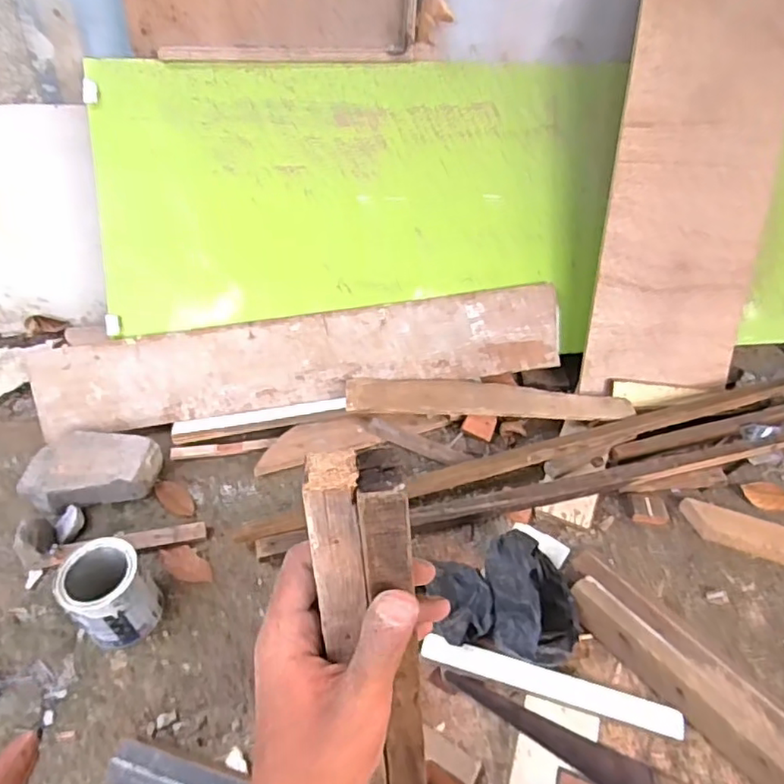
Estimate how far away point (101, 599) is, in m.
0.83
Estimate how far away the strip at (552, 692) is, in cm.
84.8
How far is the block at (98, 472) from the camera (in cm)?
107.4
